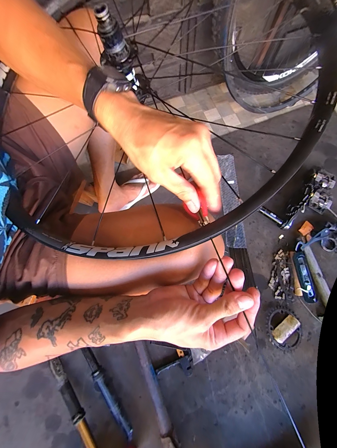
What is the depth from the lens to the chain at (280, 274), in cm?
66.7
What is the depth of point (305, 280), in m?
0.645
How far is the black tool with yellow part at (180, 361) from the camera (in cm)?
61.3
